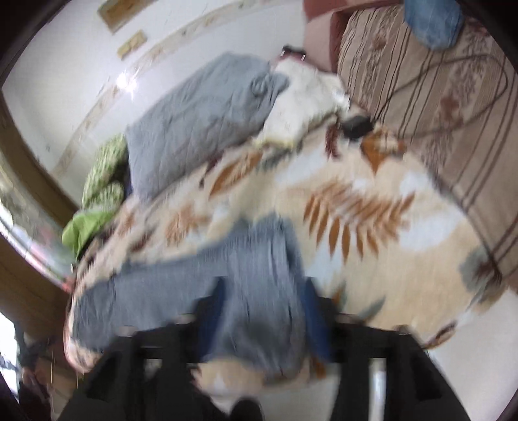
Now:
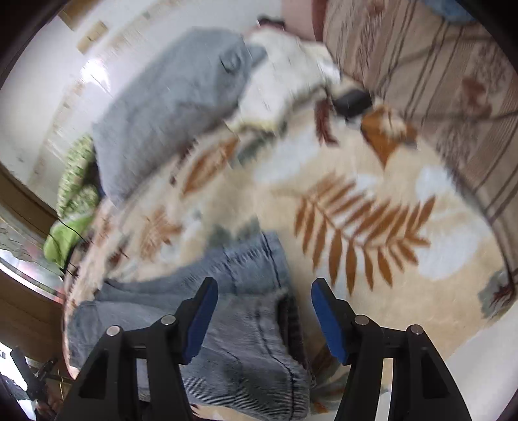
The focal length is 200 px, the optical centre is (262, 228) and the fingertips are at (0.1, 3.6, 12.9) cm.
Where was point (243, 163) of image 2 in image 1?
[265, 171]
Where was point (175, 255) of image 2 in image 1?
[201, 239]
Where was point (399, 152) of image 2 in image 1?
[388, 161]
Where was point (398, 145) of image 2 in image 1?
[387, 156]
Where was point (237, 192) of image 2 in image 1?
[259, 192]
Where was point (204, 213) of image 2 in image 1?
[231, 206]
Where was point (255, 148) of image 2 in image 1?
[276, 160]
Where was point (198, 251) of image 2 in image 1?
[223, 235]
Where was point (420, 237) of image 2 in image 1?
[401, 221]
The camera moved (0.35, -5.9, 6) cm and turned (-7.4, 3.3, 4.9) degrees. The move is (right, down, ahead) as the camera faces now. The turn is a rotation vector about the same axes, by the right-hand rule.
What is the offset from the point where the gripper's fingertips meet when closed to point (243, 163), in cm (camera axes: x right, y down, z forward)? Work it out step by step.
In image 1: (265, 171)
Lens distortion: small
Corrected for the turn = (265, 171) rotated by (7.4, -3.3, -4.9) degrees = (247, 142)
Disparity in y = 142 − 163 = -21 px
Pixels from centre = 142 − 228 = -86 px
Depth = (focal length × move down − pixels from centre × move ahead) / disparity = (200 × (-5.9) − (-86) × 6) / (-21) = (-1180 − (-516)) / (-21) = -664 / (-21) = 31.6 cm
Right of the camera ≈ -3.1 cm
Down from the camera ≈ -10.7 cm
From the fingertips = (right, down, depth) − fingertips = (-3.1, -10.7, 31.6) − (0.1, 3.6, 12.9) = (-3.2, -14.3, 18.7) cm
Between the fingers? no
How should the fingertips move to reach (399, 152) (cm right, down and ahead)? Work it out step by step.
In image 1: (388, 161)
Lens distortion: large, but it mostly cancels out here
Corrected for the turn = (388, 161) rotated by (7.4, -3.3, -4.9) degrees = (372, 123)
Disparity in y = 123 − 152 = -29 px
Pixels from centre = 123 − 228 = -105 px
Depth = (focal length × move down − pixels from centre × move ahead) / disparity = (200 × (-5.9) − (-105) × 6) / (-29) = (-1180 − (-630)) / (-29) = -550 / (-29) = 19.0 cm
Right of the camera ≈ 16.9 cm
Down from the camera ≈ -9.4 cm
From the fingertips = (right, down, depth) − fingertips = (16.9, -9.4, 19.0) − (0.1, 3.6, 12.9) = (16.8, -13.0, 6.1) cm
Between the fingers? no
